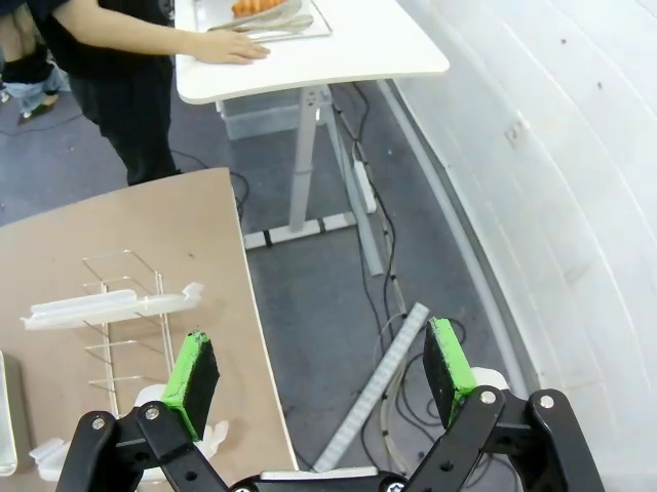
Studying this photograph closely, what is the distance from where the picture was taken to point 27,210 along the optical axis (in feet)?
4.868

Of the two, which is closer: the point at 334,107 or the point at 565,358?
the point at 565,358

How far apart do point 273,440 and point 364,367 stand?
0.941 meters

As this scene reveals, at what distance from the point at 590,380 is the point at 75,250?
1380mm

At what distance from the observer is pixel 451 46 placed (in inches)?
49.29

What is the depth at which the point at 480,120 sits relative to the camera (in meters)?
1.232

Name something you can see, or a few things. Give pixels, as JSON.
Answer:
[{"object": "clear lid", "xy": [108, 304]}, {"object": "wire rack", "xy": [108, 344]}]

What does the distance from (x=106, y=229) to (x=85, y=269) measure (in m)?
0.071

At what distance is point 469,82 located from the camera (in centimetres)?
122.5

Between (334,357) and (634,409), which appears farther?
(334,357)

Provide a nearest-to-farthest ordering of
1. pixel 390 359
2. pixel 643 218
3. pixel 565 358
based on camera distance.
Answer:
pixel 643 218 → pixel 565 358 → pixel 390 359

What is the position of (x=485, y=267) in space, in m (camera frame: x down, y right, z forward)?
(0.066, 0.628, 1.445)

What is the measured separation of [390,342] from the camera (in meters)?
1.353

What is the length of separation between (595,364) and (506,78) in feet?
3.156

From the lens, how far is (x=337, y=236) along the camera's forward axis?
1548 millimetres

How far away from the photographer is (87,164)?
1.644m

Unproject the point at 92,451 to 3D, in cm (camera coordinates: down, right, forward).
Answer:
(4.9, -5.9, 6.8)

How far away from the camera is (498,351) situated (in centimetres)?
136.7
